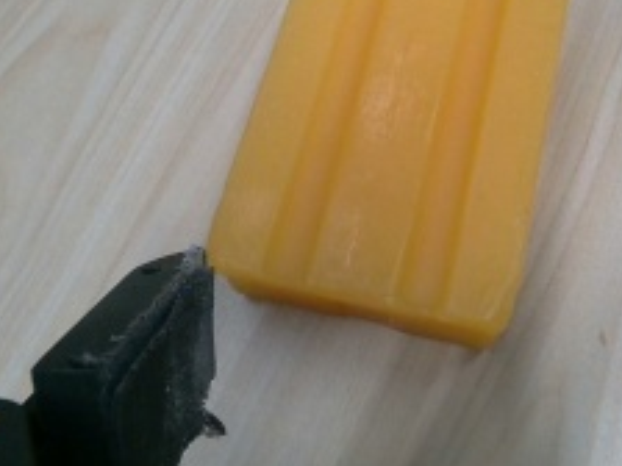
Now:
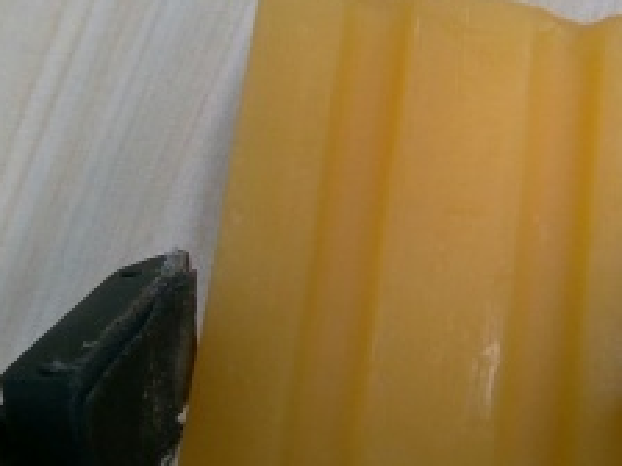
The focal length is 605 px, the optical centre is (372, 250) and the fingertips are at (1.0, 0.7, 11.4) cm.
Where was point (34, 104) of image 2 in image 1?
[166, 7]
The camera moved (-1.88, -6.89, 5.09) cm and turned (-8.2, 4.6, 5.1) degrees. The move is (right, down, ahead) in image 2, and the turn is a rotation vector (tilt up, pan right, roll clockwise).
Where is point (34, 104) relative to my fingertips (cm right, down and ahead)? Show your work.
Same point in image 1: (166, 7)
Lens distortion: small
With the camera's turn undone = (166, 7) rotated by (8.2, -4.6, -5.1) degrees = (65, -87)
Shift in y = -87 - 104 = -191 px
Pixels from centre = -87 - 250 = -337 px
Depth = (focal length × move down - pixels from centre × move ahead) / shift = (605 × (-6.89) - (-337) × 5.09) / (-191) = (-4168.45 - (-1715.33)) / (-191) = -2453.12 / (-191) = 12.8 cm
Right of the camera = (x - centre x) × depth / focal length = (34 - 372) × 12.8 / 605 = -7.2 cm
Down from the camera = (y - centre y) × depth / focal length = (104 - 250) × 12.8 / 605 = -3.1 cm
From the fingertips = (right, down, depth) - fingertips = (-7.2, -3.1, 12.8) - (1.0, 0.7, 11.4) = (-8.2, -3.8, 1.4) cm
Would closing now pinch that exact spot? no
